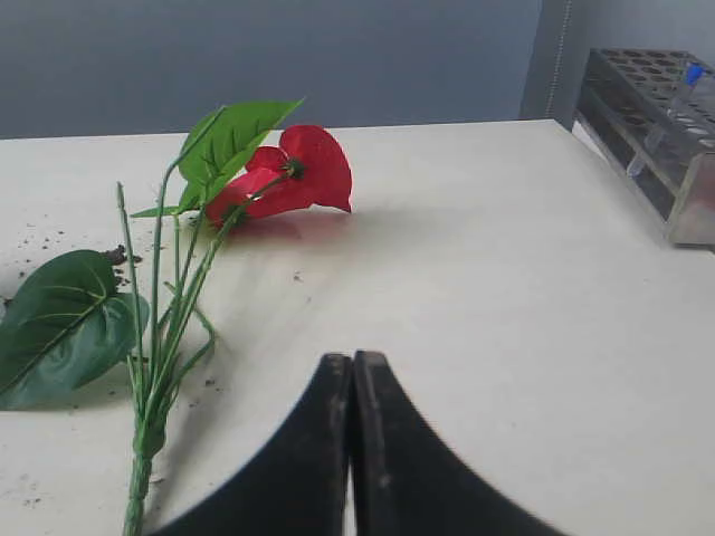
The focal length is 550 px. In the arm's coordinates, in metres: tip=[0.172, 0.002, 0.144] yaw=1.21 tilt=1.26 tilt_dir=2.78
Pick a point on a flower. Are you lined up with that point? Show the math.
Flower: pixel (293, 174)
Where the gripper would land if lowered vertically: below the image
Offset right in the image ≈ -0.049 m
Offset up in the image ≈ 0.335 m
Image right, in the arm's axes = (cos(yaw), sin(yaw)) = (cos(1.21), sin(1.21)) = (0.353, 0.936)
Image up, in the arm's axes = (-sin(yaw), cos(yaw)) = (-0.936, 0.353)
Move = offset right × image right + offset up × image up = -0.049 × (0.353, 0.936) + 0.335 × (-0.936, 0.353) = (-0.331, 0.072) m
Target = tip + move = (0.172, 0.002) + (-0.331, 0.072) = (-0.159, 0.074) m
Distance to move = √((-0.331)² + 0.072²) = 0.339 m
Lined up (within 0.02 m)? 0.339 ≥ 0.02, so no
